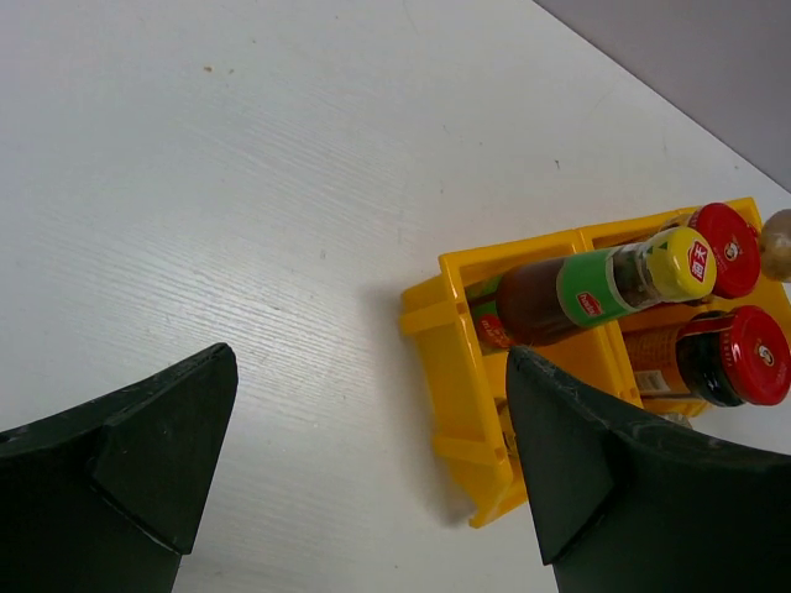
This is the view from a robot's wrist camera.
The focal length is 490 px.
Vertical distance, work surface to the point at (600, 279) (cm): 15.4
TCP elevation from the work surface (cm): 18.1
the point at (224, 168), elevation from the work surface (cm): 0.0
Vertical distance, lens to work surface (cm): 31.9
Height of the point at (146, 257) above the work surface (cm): 0.0
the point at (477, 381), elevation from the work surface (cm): 7.6
